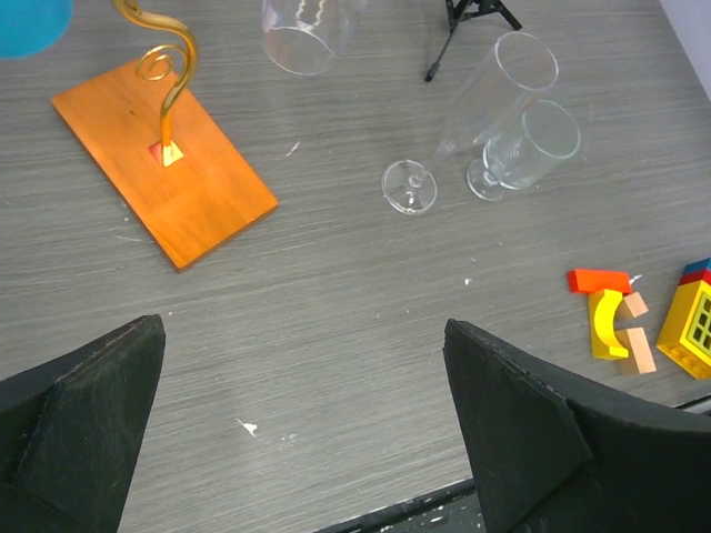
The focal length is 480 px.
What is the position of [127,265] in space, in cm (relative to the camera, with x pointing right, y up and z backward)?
(-21.3, 0.1, -43.0)

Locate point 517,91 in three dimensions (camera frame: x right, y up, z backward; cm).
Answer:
(11.8, 12.9, -36.4)

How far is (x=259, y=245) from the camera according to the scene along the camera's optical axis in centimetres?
47.7

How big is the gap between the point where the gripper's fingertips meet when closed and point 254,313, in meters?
0.318

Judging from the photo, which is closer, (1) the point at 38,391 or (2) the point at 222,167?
(1) the point at 38,391

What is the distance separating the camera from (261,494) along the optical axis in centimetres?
41.1

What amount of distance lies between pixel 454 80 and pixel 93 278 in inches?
19.34

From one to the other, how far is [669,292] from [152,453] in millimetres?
627

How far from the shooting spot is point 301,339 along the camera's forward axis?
18.24 inches

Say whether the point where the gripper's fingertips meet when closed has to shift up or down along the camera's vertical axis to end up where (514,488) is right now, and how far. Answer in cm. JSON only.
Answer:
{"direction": "down", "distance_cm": 2.7}

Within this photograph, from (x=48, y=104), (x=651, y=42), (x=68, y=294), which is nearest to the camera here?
(x=68, y=294)

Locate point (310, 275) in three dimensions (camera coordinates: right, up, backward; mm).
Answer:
(-47, -10, -486)

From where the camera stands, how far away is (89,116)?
0.439 meters

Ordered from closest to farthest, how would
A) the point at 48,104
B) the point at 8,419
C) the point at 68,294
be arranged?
1. the point at 8,419
2. the point at 68,294
3. the point at 48,104

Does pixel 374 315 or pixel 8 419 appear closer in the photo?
pixel 8 419

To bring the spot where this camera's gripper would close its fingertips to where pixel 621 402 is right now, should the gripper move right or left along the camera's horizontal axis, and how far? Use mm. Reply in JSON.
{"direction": "right", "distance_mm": 63}

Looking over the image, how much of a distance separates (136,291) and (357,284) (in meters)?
0.216

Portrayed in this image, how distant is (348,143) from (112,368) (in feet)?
1.555

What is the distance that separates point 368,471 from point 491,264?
0.265 m

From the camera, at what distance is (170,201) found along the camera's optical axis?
0.441 metres

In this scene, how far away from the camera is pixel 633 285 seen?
619 millimetres

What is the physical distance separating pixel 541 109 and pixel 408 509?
41.3cm

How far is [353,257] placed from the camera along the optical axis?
1.667 feet

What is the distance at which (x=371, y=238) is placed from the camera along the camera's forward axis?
1.711 ft

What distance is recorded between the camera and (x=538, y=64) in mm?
385

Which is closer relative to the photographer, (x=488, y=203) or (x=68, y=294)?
(x=68, y=294)

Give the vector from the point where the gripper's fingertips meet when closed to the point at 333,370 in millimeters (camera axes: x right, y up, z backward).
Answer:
(-5, -82, -316)
